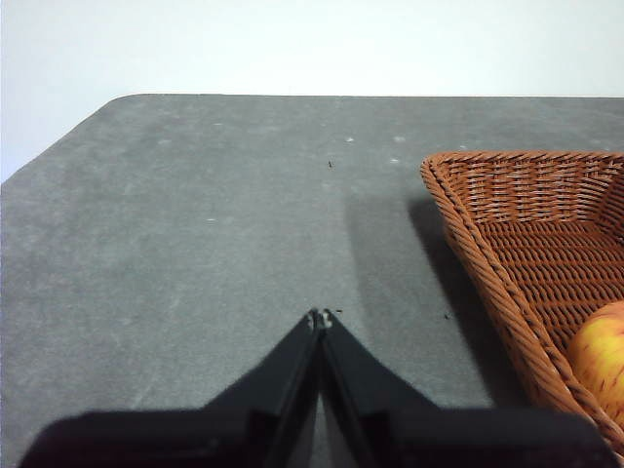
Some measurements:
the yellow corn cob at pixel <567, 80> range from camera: No yellow corn cob in view.
red apple pixel: <604, 356>
